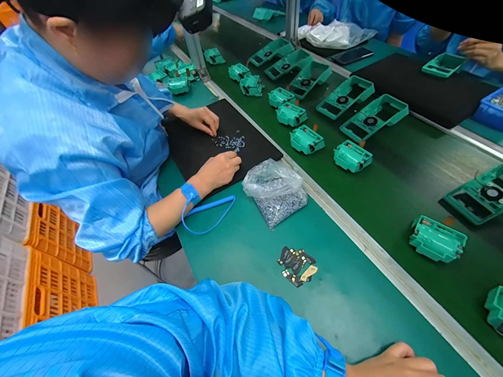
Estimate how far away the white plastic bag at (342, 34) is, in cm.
96.3
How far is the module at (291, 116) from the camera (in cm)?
66.8
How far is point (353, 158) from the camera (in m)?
0.525
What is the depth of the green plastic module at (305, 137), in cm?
59.4
